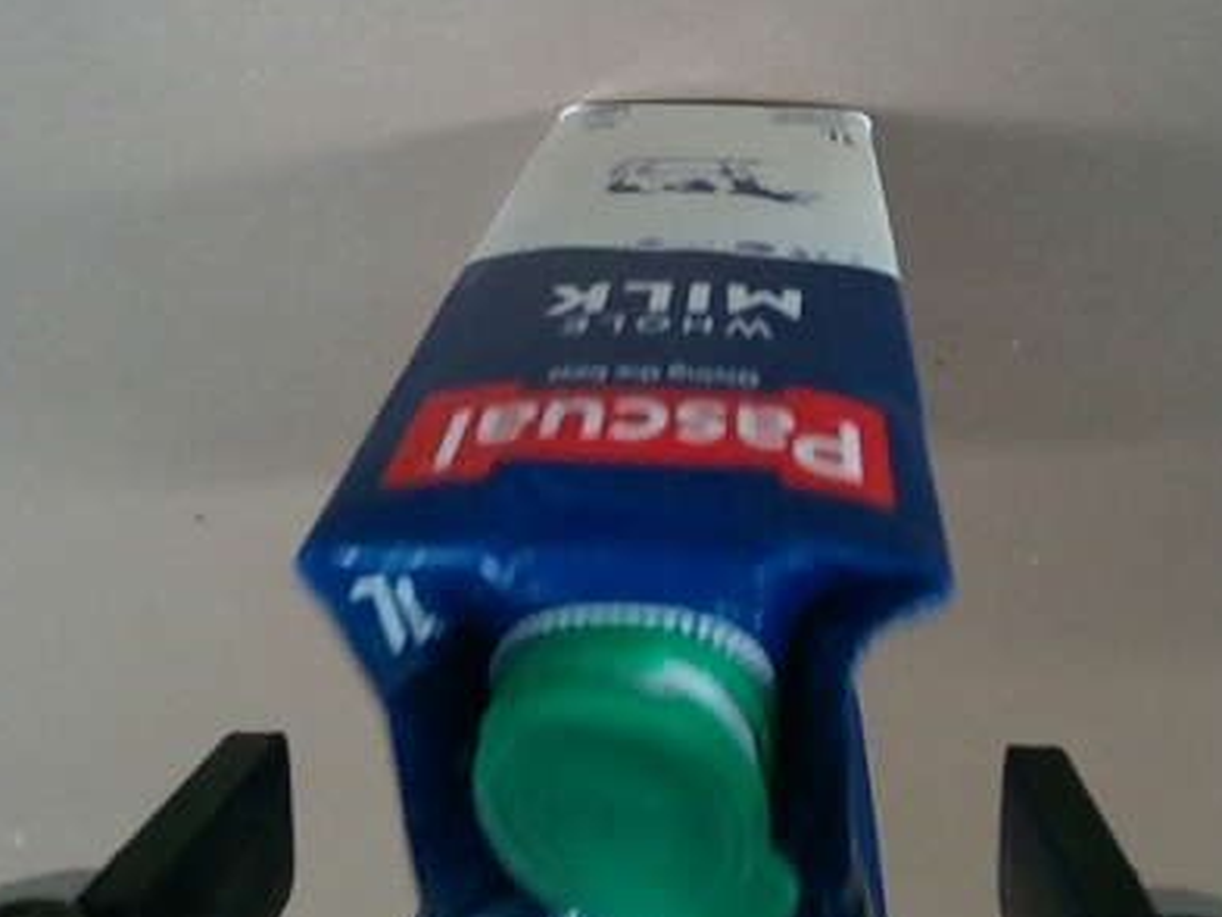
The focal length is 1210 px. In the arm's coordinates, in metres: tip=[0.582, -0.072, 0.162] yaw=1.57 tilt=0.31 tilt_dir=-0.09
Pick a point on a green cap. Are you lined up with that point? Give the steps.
Green cap: pixel (621, 793)
Spot straight below the gripper: (647, 810)
Error right in the image ≈ 0.002 m
Error up in the image ≈ 0.037 m
Image right, in the arm's axes = (cos(yaw), sin(yaw)) = (cos(1.57), sin(1.57)) = (0.001, 1.000)
Image up, in the arm's axes = (-sin(yaw), cos(yaw)) = (-1.000, 0.001)
Move = error right × image right + error up × image up = 0.002 × (0.001, 1.000) + 0.037 × (-1.000, 0.001) = (-0.037, 0.002) m
New position = tip + move = (0.582, -0.072) + (-0.037, 0.002) = (0.545, -0.070) m
Length of the move = √((-0.037)² + 0.002²) = 0.037 m
Lined up (within 0.02 m)? 0.037 ≥ 0.02, so no
